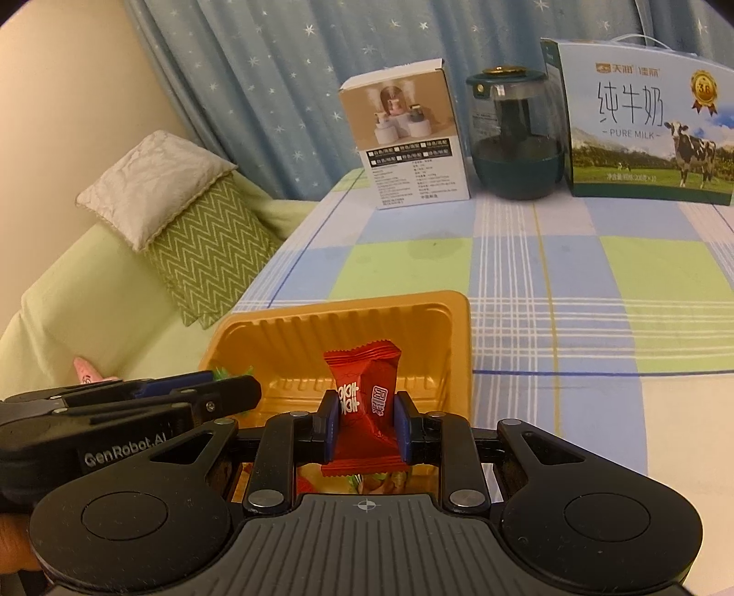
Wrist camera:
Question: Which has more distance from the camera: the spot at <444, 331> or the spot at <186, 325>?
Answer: spot at <186, 325>

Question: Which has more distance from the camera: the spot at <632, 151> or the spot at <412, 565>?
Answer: spot at <632, 151>

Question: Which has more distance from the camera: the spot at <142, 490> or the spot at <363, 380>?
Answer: spot at <363, 380>

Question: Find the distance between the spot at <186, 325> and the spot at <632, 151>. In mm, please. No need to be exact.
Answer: 1241

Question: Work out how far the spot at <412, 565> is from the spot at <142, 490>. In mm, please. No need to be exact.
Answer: 52

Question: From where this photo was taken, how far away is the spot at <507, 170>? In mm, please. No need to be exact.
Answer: 367

